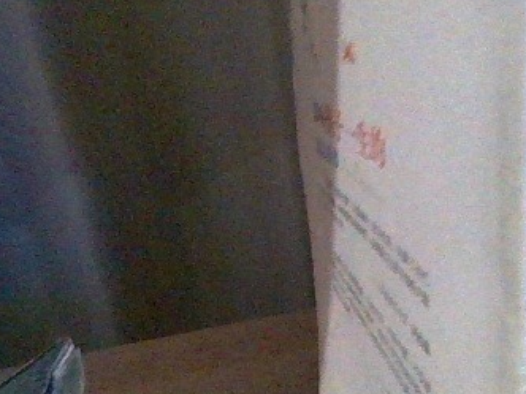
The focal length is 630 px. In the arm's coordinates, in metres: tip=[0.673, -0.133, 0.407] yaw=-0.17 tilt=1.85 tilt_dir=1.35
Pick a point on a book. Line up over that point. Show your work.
Book: pixel (452, 258)
Where the gripper would land: below the picture
Gap right in the picture ≈ 0.020 m
Gap up in the picture ≈ -0.004 m
Picture right, in the arm's axes = (cos(yaw), sin(yaw)) = (cos(-0.17), sin(-0.17)) = (0.986, -0.169)
Picture up, in the arm's axes = (-sin(yaw), cos(yaw)) = (0.169, 0.986)
Move = gap right × picture right + gap up × picture up = 0.020 × (0.986, -0.169) + (-0.004) × (0.169, 0.986) = (0.019, -0.007) m
Target = tip + move = (0.673, -0.133) + (0.019, -0.007) = (0.692, -0.140) m
Distance to move = √(0.019² + (-0.007)²) = 0.02025 m
Lined up before moving (within 0.02 m)? 0.02025 ≥ 0.02, so no
